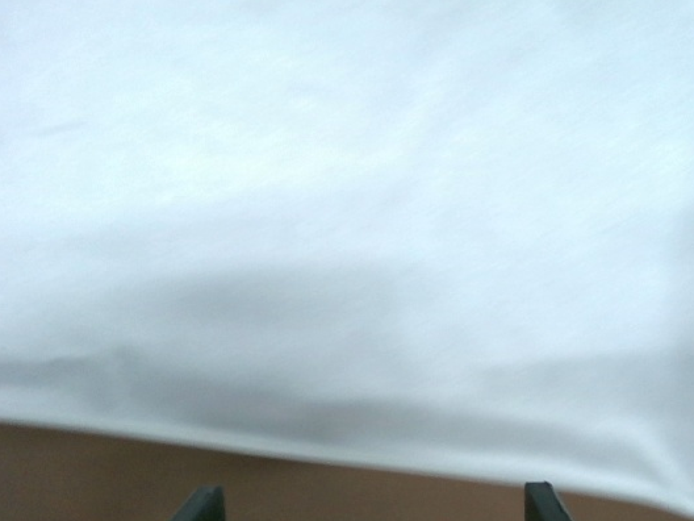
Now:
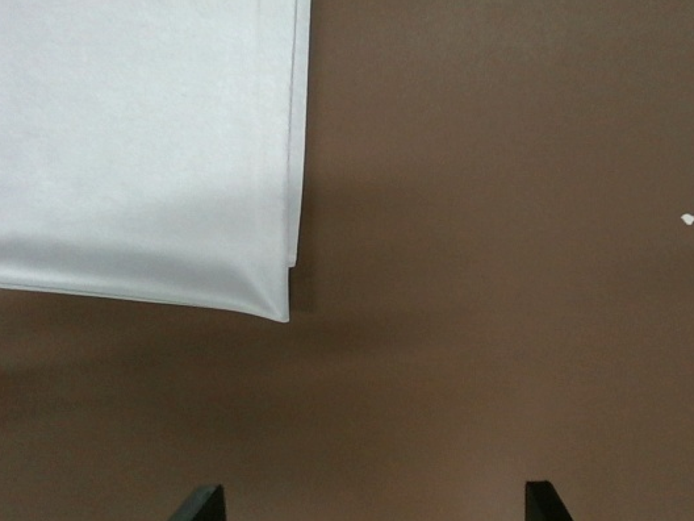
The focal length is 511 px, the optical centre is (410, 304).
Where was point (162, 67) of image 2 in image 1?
[606, 191]
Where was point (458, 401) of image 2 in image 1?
out of view
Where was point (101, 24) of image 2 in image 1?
[543, 141]
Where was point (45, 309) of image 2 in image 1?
[380, 486]
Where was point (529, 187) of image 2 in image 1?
out of view
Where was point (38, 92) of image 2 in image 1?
[446, 218]
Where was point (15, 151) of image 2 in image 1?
[398, 287]
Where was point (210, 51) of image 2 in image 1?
[669, 174]
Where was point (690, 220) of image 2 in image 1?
out of view
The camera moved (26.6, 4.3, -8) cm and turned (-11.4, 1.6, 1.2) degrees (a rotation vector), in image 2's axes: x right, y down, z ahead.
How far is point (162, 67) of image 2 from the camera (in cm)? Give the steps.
Match in image 1: (606, 191)
Lens distortion: small
Corrected for the turn = (606, 191) rotated by (11.4, -1.6, -1.2) degrees = (599, 75)
Disparity in x = 599 - 162 = 437 px
Pixels from centre = 599 - 410 = 189 px
Depth = (focal length * move right - pixels from centre * move ahead) / disparity = (511 * 26.6 - 189 * (-8)) / 437 = (13592.6 - (-1512)) / 437 = 15104.6 / 437 = 34.6 cm
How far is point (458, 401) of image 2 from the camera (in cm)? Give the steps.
Match in image 1: out of view, so can't triangulate
Depth ~ 43.4 cm
